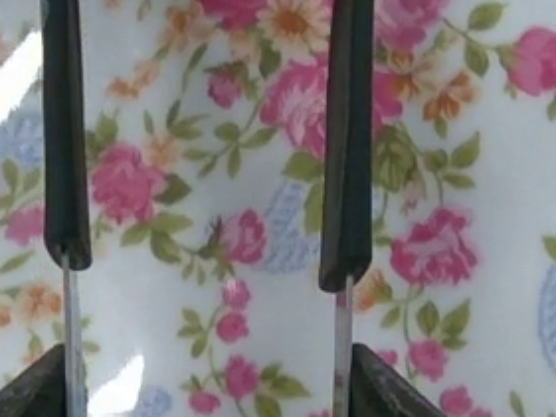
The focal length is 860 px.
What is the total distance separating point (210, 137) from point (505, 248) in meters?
0.072

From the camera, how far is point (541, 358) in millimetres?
197

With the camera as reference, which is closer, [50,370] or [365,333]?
[50,370]

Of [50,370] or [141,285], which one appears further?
[141,285]

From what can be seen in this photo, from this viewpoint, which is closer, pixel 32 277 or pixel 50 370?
pixel 50 370

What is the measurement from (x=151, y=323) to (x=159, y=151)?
0.131 ft

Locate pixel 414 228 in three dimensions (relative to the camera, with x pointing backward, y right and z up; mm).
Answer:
(-198, 31, -5)

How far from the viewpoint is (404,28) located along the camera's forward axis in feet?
0.662

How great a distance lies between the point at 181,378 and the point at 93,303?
27 millimetres

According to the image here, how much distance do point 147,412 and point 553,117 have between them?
11.6 centimetres

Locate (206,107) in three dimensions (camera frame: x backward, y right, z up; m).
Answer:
(-0.200, -0.017, 0.023)

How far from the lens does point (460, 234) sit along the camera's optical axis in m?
0.199

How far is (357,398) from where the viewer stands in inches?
5.01

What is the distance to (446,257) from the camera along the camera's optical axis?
198 millimetres

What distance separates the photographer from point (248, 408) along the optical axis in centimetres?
19.5

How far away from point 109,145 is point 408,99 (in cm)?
7.0

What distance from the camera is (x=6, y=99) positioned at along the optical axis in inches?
7.86

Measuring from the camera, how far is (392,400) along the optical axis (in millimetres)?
115

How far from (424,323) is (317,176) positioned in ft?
0.136

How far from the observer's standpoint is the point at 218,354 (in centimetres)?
19.6

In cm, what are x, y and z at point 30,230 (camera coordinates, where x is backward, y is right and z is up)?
(-19.7, -5.8, -0.5)
